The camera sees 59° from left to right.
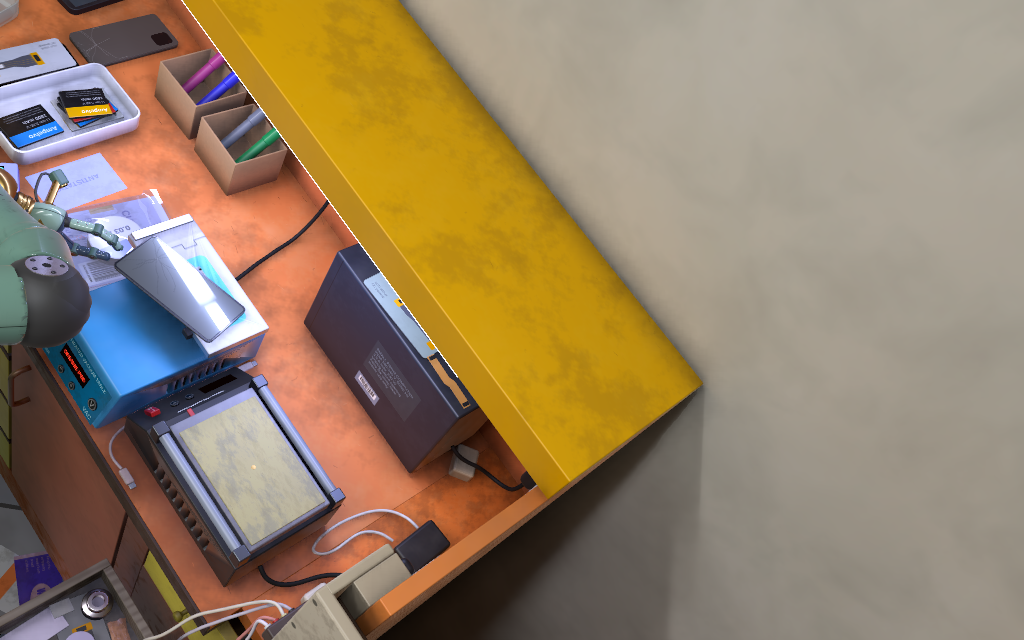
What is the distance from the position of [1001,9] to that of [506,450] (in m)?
0.850

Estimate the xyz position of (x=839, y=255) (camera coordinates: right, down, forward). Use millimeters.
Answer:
(307, -60, 855)

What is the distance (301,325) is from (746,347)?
65.0cm

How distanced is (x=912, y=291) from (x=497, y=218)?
0.437 meters

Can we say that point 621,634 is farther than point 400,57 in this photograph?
Yes

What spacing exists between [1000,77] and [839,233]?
193 mm

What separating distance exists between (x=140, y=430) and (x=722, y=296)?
2.260 feet

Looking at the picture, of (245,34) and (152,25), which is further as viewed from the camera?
(152,25)

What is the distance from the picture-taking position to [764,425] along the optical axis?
3.263ft

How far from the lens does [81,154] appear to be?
4.278ft

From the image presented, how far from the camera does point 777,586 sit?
1.071 meters

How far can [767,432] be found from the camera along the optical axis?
3.265 ft

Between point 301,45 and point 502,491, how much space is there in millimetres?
664

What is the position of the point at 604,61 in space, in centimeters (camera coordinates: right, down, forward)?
(9.8, -27.3, 96.1)

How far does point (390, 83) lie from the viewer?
1062mm

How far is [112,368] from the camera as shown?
42.78 inches

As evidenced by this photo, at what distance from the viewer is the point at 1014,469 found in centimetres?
81.4

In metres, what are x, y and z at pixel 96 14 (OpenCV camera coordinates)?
(-0.658, -0.484, 1.444)

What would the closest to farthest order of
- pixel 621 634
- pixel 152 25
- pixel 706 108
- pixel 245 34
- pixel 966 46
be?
pixel 966 46 → pixel 706 108 → pixel 245 34 → pixel 621 634 → pixel 152 25

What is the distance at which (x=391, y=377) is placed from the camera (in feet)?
3.913

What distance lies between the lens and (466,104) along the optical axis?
1099 millimetres

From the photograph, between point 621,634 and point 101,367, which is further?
point 621,634

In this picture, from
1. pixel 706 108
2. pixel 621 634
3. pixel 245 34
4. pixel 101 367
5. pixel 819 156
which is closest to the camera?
pixel 819 156
